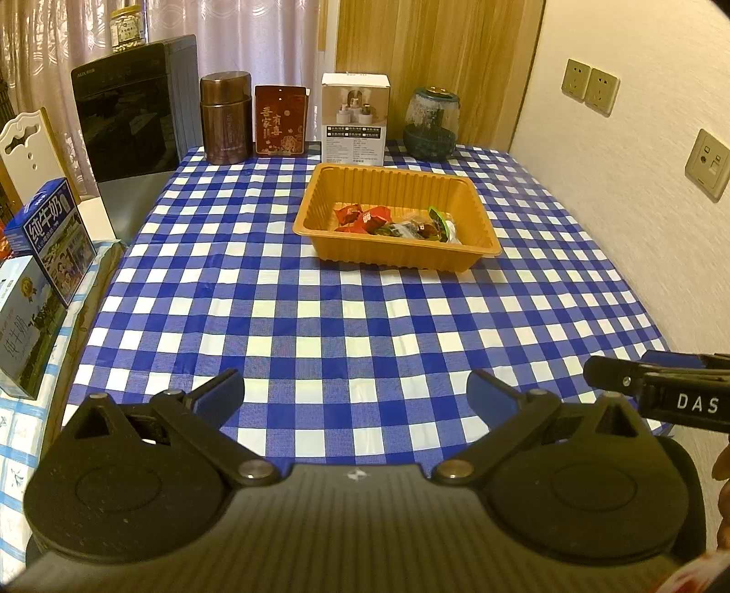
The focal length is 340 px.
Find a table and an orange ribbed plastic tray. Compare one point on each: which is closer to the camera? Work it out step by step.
Table: pixel (320, 319), depth: about 40.1 cm
Orange ribbed plastic tray: pixel (393, 183), depth: about 56.6 cm
Comparison: 40.1 < 56.6
Answer: table
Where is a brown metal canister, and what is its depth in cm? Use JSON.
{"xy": [226, 119], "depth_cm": 59.9}
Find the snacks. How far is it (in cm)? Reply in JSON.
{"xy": [393, 224], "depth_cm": 51.8}
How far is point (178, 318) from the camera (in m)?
0.376
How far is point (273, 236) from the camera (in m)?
0.505
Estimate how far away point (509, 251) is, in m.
0.529
